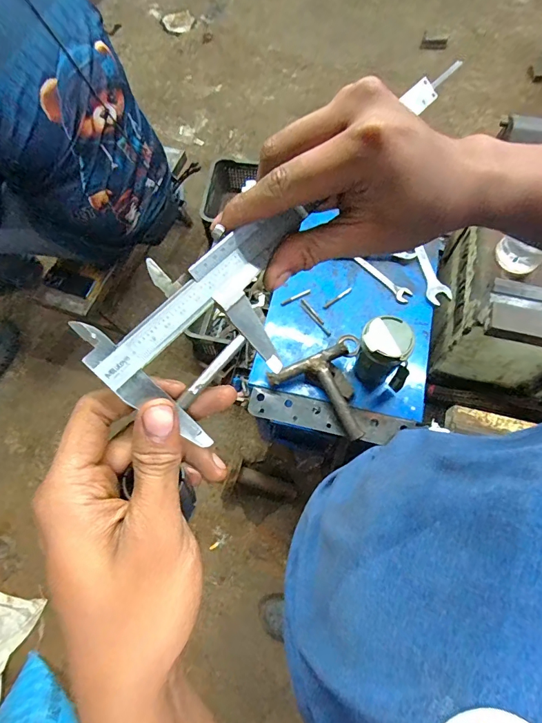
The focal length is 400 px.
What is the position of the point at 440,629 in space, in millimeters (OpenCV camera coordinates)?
(90, 142, 211)

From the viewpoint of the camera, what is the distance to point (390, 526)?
0.29 m

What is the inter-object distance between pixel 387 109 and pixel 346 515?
0.32 m

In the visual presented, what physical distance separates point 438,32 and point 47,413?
2.50 metres

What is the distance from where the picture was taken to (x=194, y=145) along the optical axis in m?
1.90

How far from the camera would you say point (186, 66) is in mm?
2035

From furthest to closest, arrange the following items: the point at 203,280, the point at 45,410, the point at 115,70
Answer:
the point at 45,410 → the point at 115,70 → the point at 203,280

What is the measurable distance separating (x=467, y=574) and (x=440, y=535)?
0.03m

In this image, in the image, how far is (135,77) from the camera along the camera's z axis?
2.02 m

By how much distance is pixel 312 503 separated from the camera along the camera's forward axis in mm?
487

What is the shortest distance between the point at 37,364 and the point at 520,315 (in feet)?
5.05

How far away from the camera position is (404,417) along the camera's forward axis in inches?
28.99

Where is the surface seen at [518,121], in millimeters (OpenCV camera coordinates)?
(457, -443, 730)

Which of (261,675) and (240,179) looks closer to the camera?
(261,675)

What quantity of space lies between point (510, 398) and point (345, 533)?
0.67 metres

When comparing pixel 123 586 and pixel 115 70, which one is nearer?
pixel 123 586

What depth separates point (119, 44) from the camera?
201.4 centimetres

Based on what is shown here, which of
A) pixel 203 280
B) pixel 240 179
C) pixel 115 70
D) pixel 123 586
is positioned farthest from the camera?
pixel 240 179

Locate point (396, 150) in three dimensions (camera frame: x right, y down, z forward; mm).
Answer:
(56, -94, 177)

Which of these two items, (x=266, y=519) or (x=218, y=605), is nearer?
(x=218, y=605)

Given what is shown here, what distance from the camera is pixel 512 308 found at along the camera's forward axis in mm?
662

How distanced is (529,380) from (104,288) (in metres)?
1.21

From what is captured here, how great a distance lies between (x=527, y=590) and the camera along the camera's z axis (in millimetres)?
186
